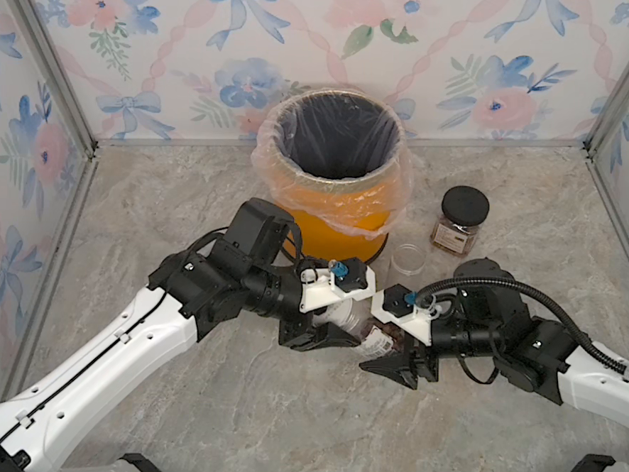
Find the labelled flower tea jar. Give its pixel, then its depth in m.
(465, 205), 0.992 m
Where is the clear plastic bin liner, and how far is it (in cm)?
(316, 152), 102.9 cm
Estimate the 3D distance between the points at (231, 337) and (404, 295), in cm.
40.1
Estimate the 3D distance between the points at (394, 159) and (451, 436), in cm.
44.7
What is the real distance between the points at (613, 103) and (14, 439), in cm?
123.4
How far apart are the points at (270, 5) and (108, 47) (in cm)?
34.6
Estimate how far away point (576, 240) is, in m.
1.072
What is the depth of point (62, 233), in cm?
113.5
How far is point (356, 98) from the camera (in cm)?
95.0
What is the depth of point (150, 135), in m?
1.257
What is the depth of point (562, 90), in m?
1.159
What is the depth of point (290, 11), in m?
1.014
